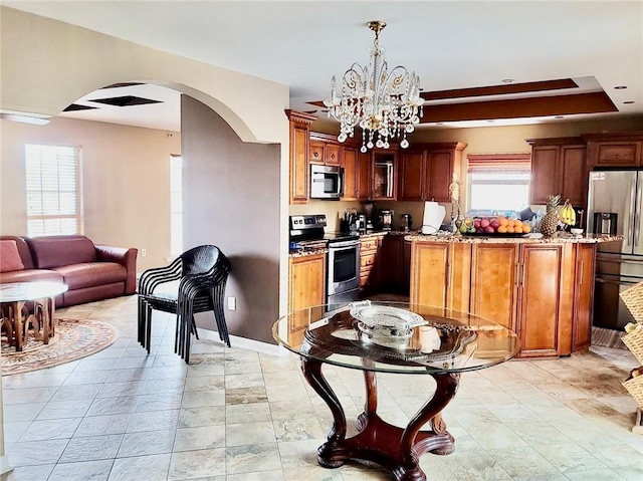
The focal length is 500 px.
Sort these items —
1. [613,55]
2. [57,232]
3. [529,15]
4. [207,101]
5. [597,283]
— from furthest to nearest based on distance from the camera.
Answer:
[57,232] > [597,283] > [207,101] > [613,55] > [529,15]

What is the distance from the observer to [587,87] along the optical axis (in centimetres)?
512

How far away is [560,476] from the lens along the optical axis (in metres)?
2.68

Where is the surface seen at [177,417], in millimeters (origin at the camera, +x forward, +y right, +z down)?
(3346, -962, 1180)

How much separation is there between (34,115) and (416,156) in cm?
543

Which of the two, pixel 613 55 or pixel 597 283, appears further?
pixel 597 283

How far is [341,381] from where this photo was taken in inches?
159

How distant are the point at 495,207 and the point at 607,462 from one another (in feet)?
15.5

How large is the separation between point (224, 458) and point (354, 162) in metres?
4.91

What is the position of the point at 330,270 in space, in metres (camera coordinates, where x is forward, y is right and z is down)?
(5.77, 0.10, 0.35)

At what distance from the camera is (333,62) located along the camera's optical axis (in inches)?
146

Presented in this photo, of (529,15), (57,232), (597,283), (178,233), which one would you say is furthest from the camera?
(178,233)

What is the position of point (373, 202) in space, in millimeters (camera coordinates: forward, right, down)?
(7996, 825, -609)

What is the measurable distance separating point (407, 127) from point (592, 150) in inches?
141

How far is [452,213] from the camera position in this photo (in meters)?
7.04

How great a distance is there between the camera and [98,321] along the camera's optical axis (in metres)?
5.72

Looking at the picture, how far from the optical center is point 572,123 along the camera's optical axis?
6344mm

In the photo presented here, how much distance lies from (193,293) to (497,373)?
2678 mm

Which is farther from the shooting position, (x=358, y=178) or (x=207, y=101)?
(x=358, y=178)

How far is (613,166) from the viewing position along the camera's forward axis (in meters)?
5.66

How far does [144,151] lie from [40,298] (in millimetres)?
4019

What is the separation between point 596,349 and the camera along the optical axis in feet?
16.1

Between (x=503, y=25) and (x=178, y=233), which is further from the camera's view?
(x=178, y=233)
